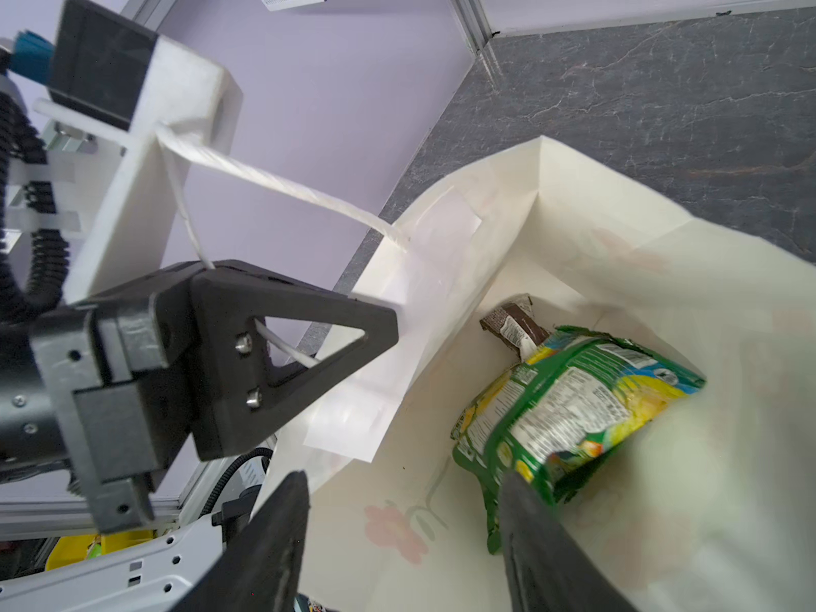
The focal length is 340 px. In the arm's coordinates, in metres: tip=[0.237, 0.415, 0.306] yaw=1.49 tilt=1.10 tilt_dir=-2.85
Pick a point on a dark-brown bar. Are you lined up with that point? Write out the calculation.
Dark-brown bar: pixel (511, 323)
Spot straight below the gripper: (588, 497)
Error right in the picture ≈ -0.028 m
Error up in the picture ≈ 0.147 m
Picture right, in the arm's axes = (cos(yaw), sin(yaw)) = (cos(1.49), sin(1.49)) = (0.081, 0.997)
Picture up, in the arm's axes = (-sin(yaw), cos(yaw)) = (-0.997, 0.081)
Move = error right · picture right + error up · picture up = -0.028 · (0.081, 0.997) + 0.147 · (-0.997, 0.081) = (-0.149, -0.016) m
Target = tip + move = (0.237, 0.415) + (-0.149, -0.016) = (0.088, 0.399) m
Length of the move = √((-0.149)² + (-0.016)²) = 0.150 m
Lined up (within 0.02 m)? 0.150 ≥ 0.02, so no
